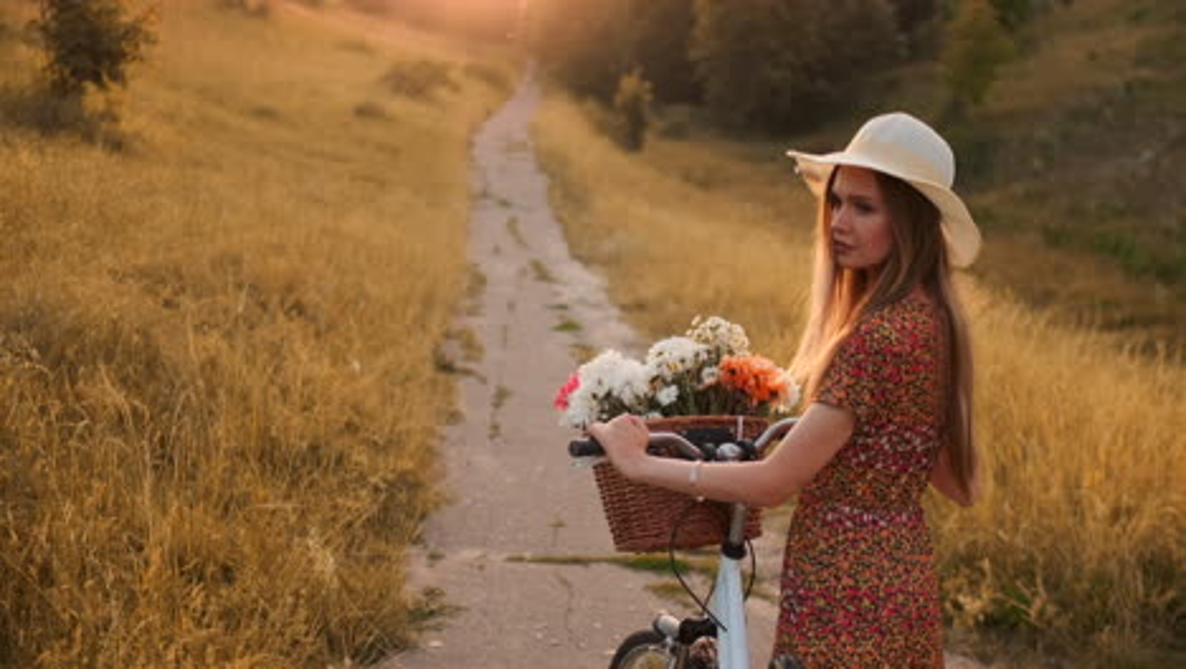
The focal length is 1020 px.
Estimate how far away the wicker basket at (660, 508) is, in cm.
223.3
